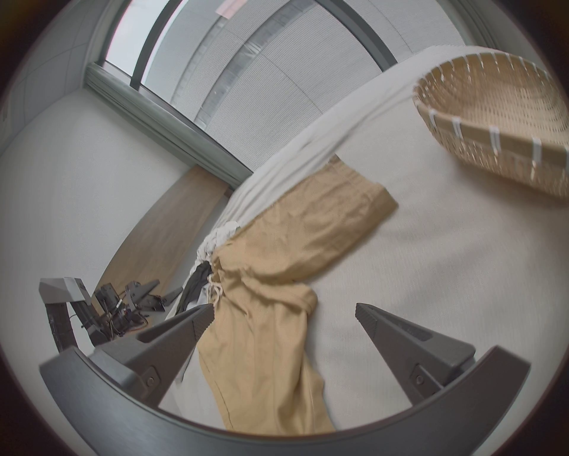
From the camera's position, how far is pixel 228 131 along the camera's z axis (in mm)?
1118

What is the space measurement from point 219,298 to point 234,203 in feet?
2.641

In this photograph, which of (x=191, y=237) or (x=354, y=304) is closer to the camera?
(x=354, y=304)

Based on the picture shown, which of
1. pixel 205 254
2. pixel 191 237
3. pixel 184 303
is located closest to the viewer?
pixel 184 303

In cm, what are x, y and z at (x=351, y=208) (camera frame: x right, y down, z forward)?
(8.6, -2.7, 18.6)

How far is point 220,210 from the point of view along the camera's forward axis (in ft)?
4.299

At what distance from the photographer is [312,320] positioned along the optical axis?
0.159 meters

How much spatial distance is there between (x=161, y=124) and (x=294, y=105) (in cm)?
111.4

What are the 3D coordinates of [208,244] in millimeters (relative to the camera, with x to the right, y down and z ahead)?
(-313, 64, 591)

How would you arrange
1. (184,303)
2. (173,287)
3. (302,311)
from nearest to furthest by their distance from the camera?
(302,311) → (184,303) → (173,287)

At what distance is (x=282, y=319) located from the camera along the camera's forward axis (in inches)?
6.30

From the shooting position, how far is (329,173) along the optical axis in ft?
1.020

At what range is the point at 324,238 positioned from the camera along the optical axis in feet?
0.654

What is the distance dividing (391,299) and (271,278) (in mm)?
161

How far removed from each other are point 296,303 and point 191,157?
151.6cm

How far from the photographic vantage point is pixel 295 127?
1.015 meters

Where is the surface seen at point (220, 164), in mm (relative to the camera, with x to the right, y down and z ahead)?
(-557, -564, 1217)

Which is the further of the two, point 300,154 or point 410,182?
point 300,154

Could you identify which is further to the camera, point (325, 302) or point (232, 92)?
point (232, 92)

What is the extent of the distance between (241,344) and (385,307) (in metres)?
0.230

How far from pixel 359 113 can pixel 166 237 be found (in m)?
1.216

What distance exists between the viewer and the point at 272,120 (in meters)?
1.007

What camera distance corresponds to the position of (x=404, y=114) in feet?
0.720
